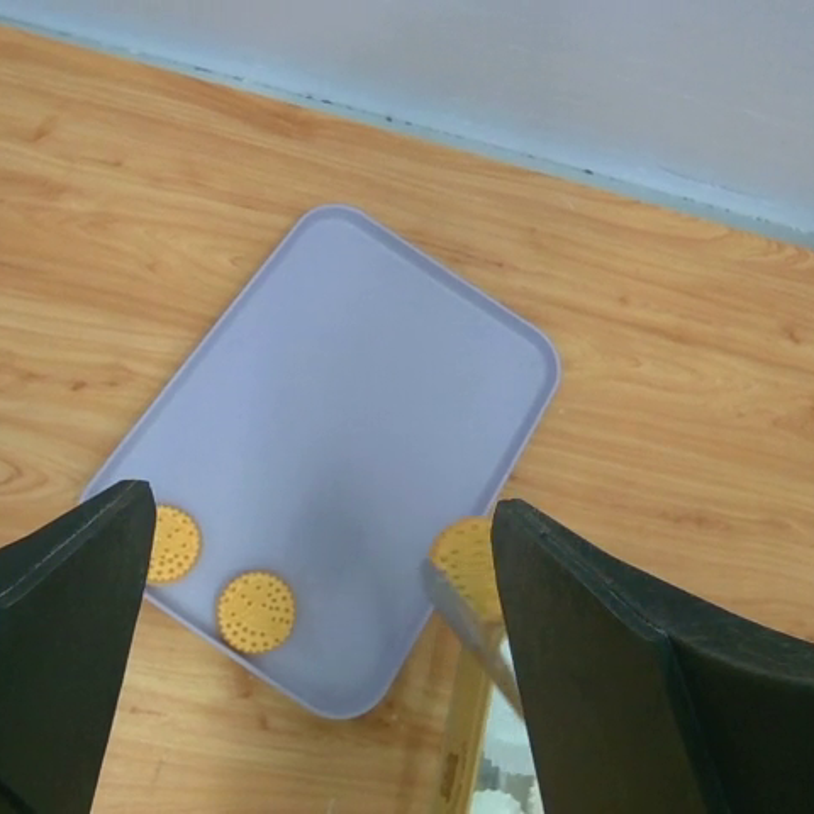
vertically in the picture, does the lilac tray near (333, 431) go down or up to reach the cookie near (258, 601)?

down

Is the cookie narrow enough to fit between fingers that open to 1.9 cm? (yes/no)

No.

Would moving the cookie left or right bring it to the horizontal centre of the image?

right

